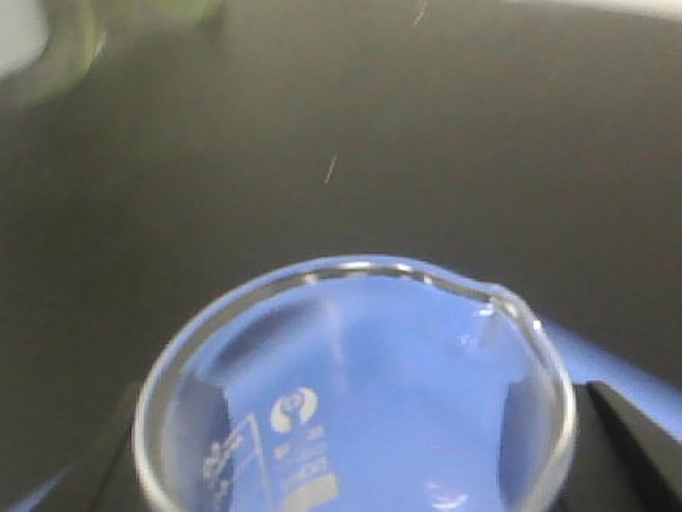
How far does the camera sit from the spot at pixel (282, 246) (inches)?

16.9 inches

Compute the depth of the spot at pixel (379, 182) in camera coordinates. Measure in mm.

474 millimeters

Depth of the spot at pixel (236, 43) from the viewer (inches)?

28.6 inches

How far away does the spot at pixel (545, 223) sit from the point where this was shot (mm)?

409 millimeters

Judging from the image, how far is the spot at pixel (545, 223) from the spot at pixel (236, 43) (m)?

0.419 meters

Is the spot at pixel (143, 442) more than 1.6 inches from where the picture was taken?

yep

